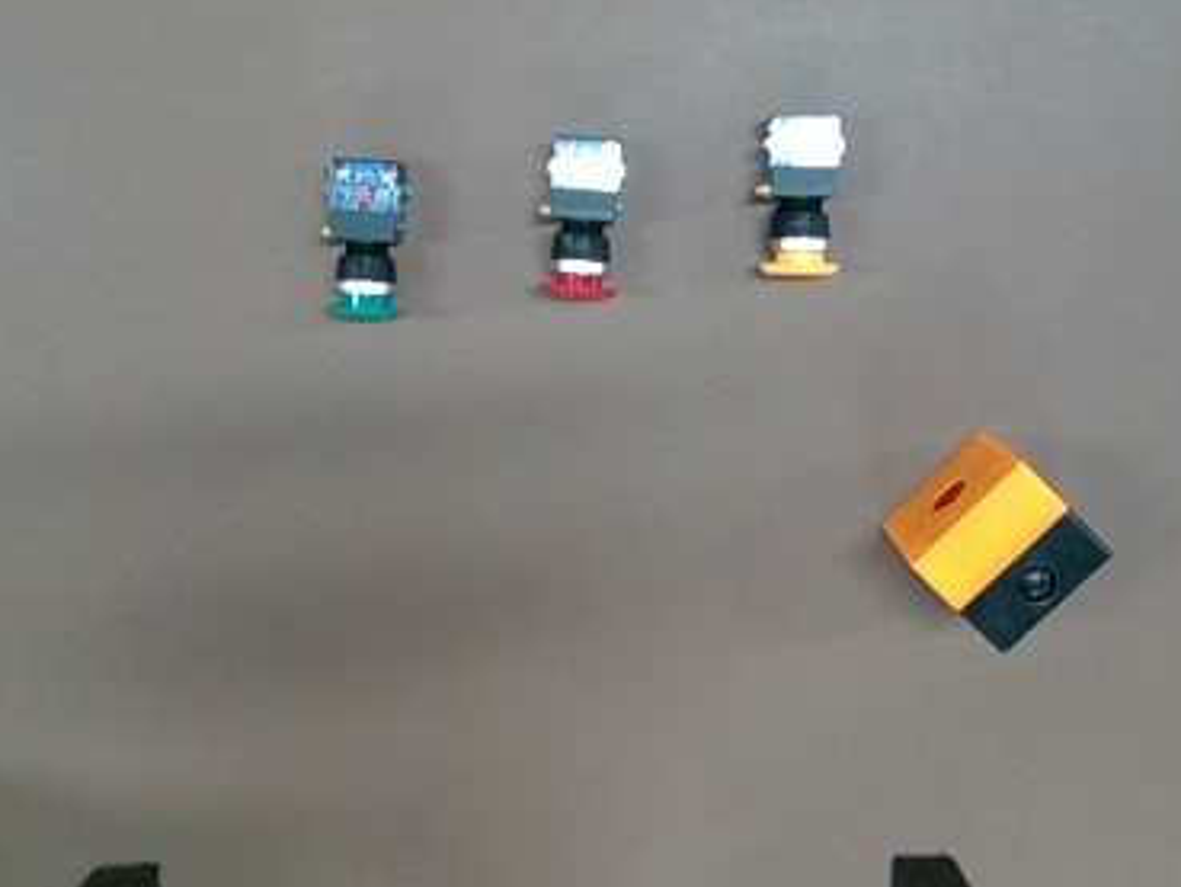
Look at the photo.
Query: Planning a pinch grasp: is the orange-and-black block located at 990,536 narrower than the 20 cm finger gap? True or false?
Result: true
